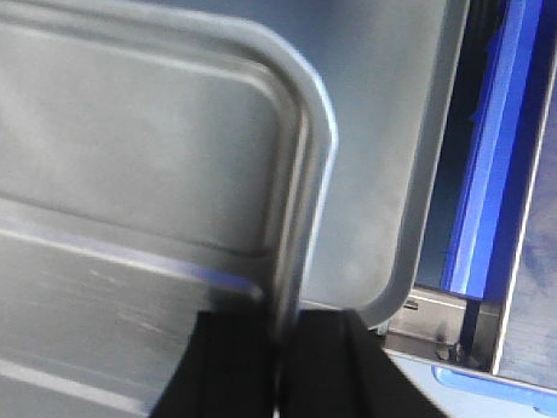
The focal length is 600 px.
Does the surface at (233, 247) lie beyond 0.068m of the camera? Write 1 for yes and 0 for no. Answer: 1
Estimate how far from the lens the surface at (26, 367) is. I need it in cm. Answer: 14.6cm
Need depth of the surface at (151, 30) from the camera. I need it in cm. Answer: 11.1cm
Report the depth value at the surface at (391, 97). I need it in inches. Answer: 13.1in
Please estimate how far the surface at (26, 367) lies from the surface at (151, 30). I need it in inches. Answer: 3.5in
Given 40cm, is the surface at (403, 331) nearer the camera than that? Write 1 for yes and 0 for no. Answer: 1
